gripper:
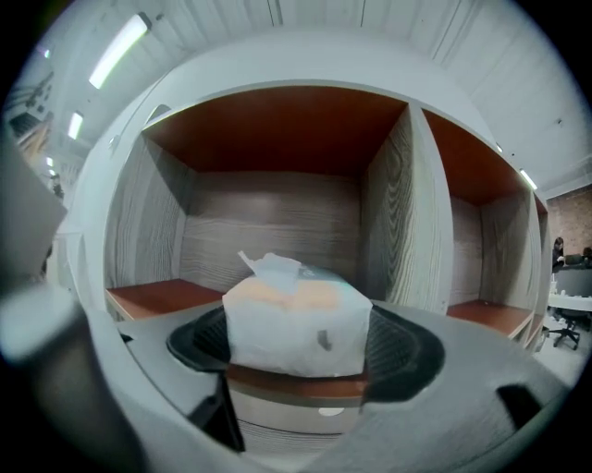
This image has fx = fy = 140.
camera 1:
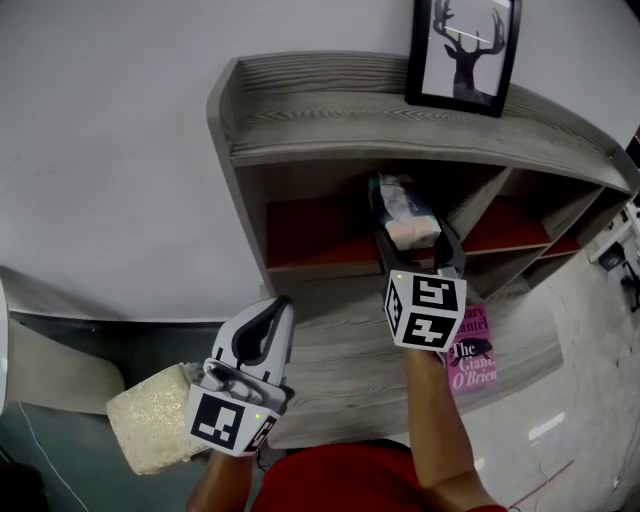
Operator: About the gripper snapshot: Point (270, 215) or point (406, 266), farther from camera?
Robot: point (270, 215)
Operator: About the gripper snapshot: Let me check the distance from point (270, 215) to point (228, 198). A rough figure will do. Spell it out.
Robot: eight centimetres
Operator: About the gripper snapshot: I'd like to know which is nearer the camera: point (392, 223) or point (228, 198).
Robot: point (392, 223)
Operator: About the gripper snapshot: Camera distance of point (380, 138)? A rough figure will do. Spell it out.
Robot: twelve centimetres
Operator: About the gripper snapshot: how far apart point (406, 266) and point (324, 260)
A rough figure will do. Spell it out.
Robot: twelve centimetres
